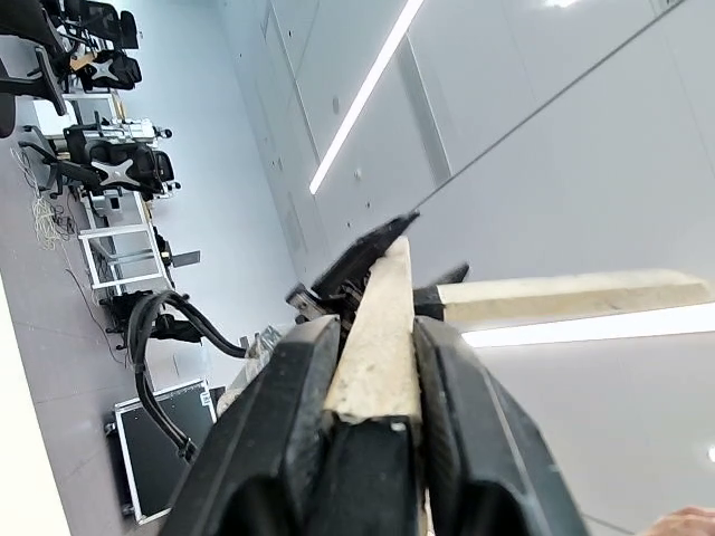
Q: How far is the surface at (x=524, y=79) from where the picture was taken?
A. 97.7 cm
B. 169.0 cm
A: B
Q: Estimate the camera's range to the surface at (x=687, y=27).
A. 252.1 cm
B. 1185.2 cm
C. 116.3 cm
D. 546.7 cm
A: C
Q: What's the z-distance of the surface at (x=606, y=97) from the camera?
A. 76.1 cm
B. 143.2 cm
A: B
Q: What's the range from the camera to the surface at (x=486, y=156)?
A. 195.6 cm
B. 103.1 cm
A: A
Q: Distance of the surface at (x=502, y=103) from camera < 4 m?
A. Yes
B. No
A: A
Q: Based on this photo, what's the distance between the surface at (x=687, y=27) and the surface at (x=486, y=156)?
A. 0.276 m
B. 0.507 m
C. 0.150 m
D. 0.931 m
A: D
